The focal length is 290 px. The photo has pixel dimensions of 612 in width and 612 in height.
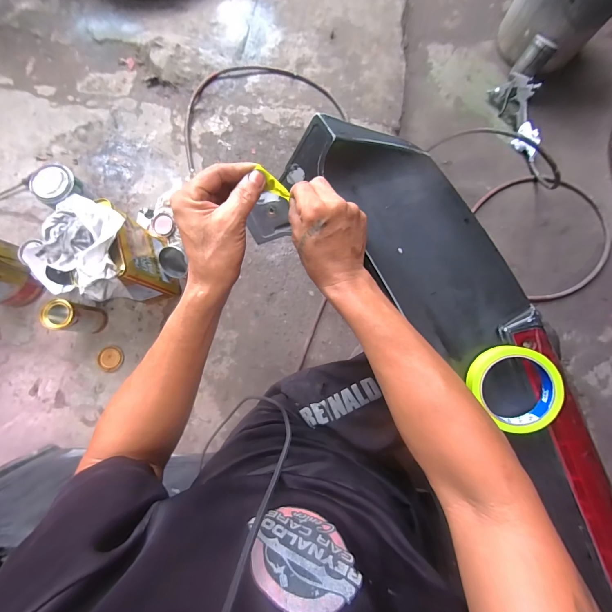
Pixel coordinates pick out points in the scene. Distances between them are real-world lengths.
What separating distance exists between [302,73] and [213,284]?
95.9 cm

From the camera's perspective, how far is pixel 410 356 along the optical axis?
287 mm

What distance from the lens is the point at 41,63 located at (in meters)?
0.914

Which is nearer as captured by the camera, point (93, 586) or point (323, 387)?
point (93, 586)

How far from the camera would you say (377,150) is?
355 mm

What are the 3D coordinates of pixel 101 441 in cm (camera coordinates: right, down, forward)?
(-21.3, 14.1, 30.2)

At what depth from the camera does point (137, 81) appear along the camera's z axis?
2.948ft

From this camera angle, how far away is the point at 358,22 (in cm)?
94.3

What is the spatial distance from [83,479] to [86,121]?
3.403 ft

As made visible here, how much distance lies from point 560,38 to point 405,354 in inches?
47.13

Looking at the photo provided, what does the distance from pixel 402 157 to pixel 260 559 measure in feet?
1.394

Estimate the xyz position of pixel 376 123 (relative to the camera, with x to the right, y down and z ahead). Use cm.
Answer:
(21.7, -56.7, 89.9)

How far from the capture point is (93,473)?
0.886 feet

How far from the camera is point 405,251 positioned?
1.204ft

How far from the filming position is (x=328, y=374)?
44.8 cm

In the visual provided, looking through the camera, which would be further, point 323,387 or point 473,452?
point 323,387

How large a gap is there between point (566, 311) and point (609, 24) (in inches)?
39.09

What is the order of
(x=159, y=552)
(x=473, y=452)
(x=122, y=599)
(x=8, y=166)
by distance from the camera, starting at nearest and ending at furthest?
(x=122, y=599), (x=159, y=552), (x=473, y=452), (x=8, y=166)

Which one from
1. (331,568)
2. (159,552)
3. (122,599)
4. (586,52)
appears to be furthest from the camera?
(586,52)

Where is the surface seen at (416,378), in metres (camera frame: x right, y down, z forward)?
(0.106, 0.070, 0.278)

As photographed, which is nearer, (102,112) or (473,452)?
(473,452)

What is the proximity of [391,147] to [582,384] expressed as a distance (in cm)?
93.9

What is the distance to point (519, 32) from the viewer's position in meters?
0.911
